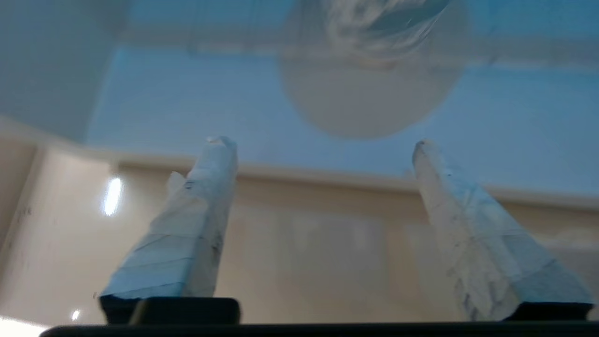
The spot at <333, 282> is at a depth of 18 cm.
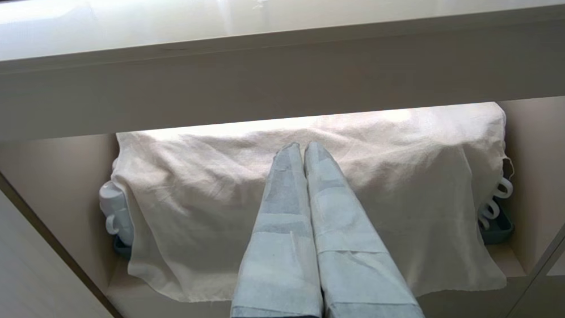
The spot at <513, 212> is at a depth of 70 cm.
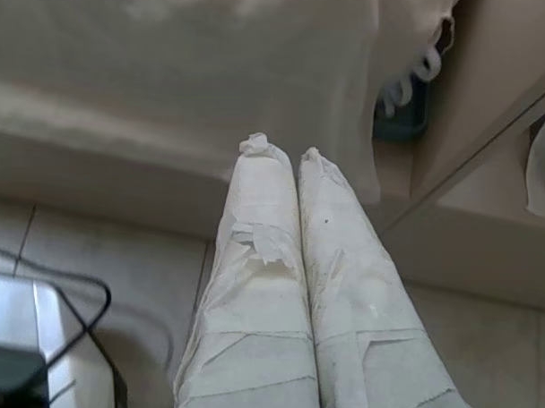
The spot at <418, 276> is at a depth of 105 cm.
